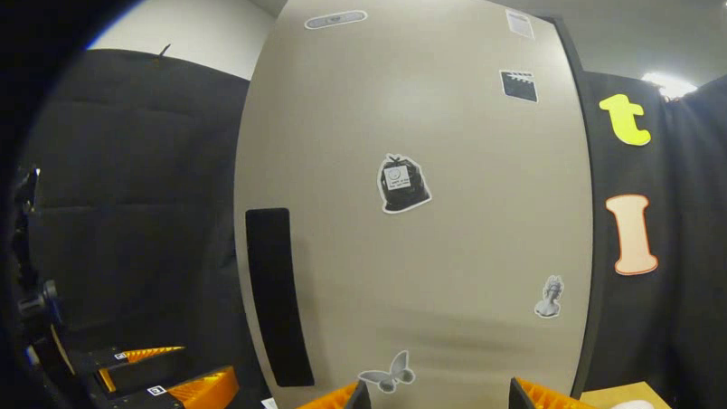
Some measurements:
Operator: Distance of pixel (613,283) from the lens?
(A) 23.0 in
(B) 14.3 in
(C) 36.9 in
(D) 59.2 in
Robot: A
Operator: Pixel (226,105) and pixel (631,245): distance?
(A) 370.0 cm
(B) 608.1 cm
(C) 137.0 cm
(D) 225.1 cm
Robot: C
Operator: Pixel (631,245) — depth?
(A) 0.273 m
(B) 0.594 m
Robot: B
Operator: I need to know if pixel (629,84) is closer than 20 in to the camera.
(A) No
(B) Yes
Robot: A
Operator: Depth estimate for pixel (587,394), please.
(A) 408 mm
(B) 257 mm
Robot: A
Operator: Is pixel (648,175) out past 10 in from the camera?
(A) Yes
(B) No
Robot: A
